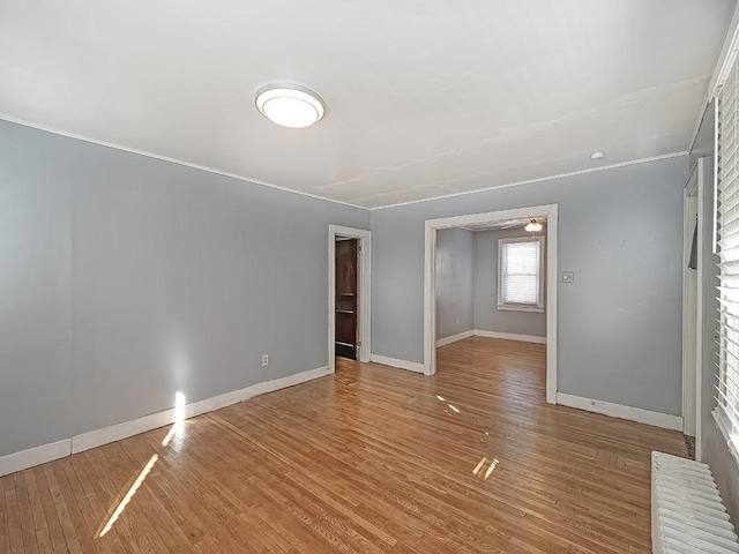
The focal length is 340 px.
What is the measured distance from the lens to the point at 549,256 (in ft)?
12.6

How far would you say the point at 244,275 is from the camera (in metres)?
3.89

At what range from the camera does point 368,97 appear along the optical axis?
2094 millimetres

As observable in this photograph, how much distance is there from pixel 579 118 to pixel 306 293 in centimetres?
347

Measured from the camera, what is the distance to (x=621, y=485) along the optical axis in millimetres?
2305

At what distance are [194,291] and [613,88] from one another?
3753 millimetres

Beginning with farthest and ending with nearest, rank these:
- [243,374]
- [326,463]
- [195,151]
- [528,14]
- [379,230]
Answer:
[379,230] → [243,374] → [195,151] → [326,463] → [528,14]

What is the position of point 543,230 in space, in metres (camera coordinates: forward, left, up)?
(7.00, -3.58, 0.96)

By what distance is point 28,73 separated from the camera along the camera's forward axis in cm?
188

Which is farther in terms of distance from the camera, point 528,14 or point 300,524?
point 300,524

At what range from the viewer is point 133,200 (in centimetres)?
304

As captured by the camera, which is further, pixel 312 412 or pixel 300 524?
pixel 312 412

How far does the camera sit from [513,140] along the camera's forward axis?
2762mm

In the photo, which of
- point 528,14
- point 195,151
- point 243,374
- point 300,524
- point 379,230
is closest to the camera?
point 528,14

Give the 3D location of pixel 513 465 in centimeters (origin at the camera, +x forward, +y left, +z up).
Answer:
(255, -108, -141)

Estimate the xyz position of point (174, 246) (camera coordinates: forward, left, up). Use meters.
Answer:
(3.31, 1.89, 0.30)

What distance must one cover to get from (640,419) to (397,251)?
341 cm

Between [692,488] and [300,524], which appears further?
[300,524]

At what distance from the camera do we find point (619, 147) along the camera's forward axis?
9.64 ft

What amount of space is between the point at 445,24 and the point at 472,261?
6865 mm

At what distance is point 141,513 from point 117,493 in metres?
0.34

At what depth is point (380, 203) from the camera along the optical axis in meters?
5.16

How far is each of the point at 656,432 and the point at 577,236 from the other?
1975 millimetres
